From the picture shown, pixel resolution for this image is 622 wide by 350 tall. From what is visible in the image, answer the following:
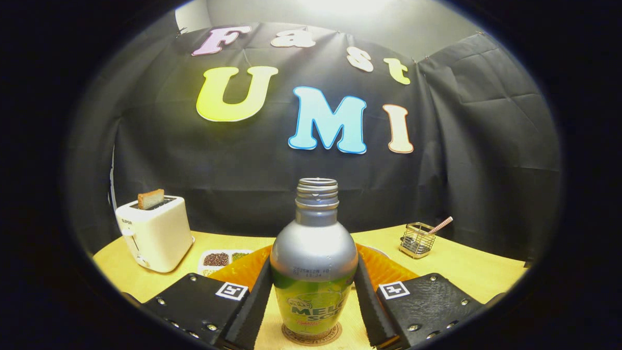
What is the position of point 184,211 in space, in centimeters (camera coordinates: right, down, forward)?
(-31.6, 10.3, 32.9)

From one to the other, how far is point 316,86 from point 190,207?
707 millimetres

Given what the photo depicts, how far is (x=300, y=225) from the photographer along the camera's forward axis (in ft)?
0.343

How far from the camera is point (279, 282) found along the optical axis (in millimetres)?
95

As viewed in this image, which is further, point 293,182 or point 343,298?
point 293,182

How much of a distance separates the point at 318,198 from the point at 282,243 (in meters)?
0.041

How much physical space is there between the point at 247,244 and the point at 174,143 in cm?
46.3

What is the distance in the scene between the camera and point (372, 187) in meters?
0.683

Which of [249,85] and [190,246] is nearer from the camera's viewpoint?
[190,246]

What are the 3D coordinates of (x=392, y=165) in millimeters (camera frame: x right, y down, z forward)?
(371, -54, 720)

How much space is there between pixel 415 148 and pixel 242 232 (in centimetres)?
92.0

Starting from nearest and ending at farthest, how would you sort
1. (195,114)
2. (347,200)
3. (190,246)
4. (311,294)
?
(311,294)
(190,246)
(195,114)
(347,200)

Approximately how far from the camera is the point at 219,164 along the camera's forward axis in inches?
19.75

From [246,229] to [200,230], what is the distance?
0.178 meters

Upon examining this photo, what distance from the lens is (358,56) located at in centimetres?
69.8

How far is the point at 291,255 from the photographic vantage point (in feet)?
0.302

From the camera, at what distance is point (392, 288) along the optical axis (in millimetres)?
60

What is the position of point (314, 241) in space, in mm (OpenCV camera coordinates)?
(2, 46, 95)

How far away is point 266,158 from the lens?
548 millimetres

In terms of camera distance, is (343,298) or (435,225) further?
(435,225)

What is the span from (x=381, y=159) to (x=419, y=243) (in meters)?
0.441

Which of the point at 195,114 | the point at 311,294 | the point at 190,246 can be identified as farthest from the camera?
the point at 195,114

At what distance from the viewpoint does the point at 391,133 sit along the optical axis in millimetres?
724
